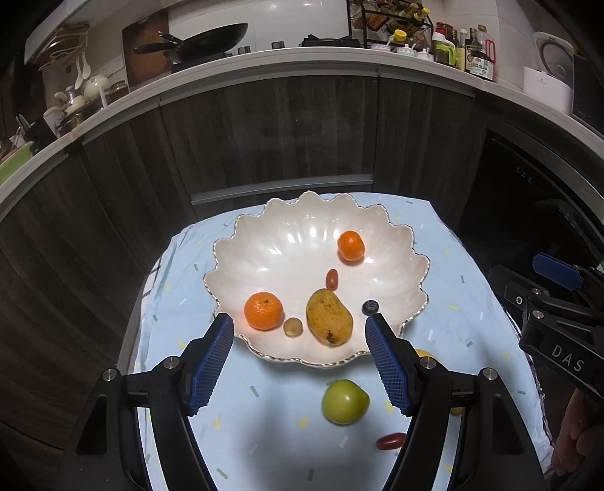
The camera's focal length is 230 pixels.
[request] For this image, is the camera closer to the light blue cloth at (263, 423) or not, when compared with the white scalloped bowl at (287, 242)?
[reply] yes
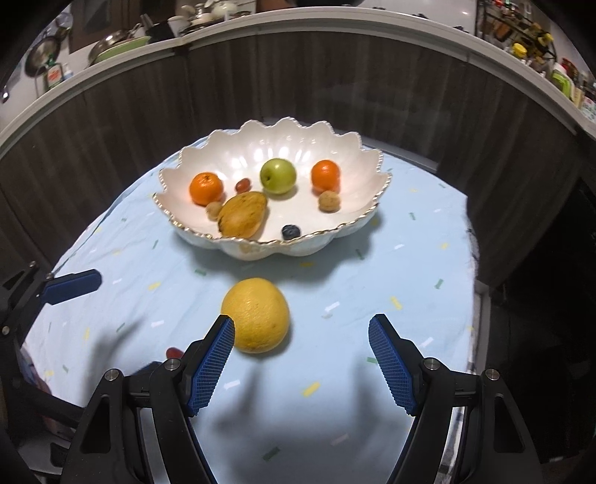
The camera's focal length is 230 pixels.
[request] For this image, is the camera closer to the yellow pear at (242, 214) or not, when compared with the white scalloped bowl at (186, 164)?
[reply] yes
